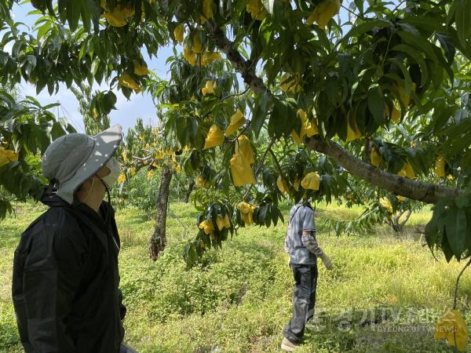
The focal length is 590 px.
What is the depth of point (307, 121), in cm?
216.2
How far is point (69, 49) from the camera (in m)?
2.982
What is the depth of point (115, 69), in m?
2.890
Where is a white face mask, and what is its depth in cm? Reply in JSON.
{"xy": [112, 173], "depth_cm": 242.5}
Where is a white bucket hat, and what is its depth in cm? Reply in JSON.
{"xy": [78, 158], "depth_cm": 229.2}
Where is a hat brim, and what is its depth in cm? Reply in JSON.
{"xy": [93, 161], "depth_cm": 230.7}
